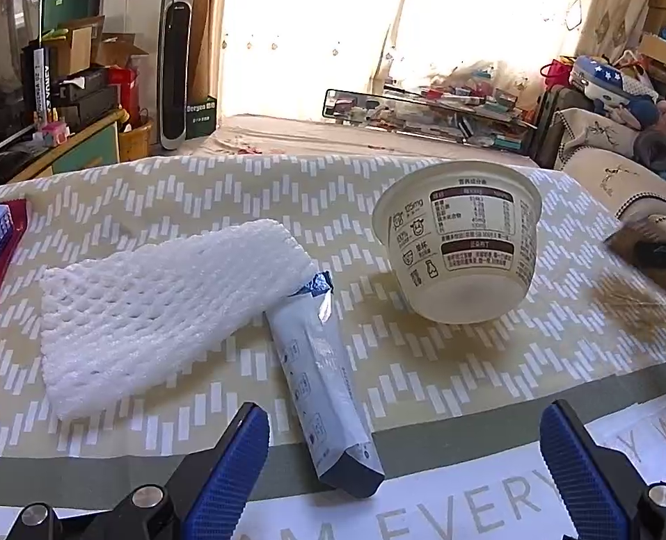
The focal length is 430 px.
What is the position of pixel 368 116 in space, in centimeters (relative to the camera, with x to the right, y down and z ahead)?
(18.4, -89.4, 237.3)

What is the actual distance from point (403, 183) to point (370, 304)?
0.224ft

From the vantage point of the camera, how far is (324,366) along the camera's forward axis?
0.16 meters

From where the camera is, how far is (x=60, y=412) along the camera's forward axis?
5.54 inches

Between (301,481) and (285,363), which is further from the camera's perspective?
(285,363)

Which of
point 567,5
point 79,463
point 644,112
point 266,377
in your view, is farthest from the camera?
point 567,5

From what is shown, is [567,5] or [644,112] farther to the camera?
[567,5]

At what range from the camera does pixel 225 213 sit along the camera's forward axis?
0.925 ft

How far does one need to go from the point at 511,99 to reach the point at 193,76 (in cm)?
192.3

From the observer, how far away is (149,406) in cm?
16.2

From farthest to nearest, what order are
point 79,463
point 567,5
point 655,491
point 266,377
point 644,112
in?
point 567,5
point 644,112
point 266,377
point 79,463
point 655,491

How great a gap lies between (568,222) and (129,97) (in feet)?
6.98

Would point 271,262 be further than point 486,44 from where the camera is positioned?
No

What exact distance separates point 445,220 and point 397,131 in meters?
2.29

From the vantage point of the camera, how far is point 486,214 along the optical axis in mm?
180

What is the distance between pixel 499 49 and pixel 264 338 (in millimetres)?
2774

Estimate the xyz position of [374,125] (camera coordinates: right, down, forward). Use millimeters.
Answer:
(221, -835, 2363)

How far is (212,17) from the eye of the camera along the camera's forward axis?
7.351ft

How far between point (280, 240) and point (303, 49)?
2.60m

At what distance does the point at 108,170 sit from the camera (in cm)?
27.9

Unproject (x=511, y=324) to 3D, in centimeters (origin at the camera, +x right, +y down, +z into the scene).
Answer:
(10.1, 3.1, 22.6)

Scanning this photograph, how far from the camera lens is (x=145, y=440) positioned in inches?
5.84

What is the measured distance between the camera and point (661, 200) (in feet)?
4.24
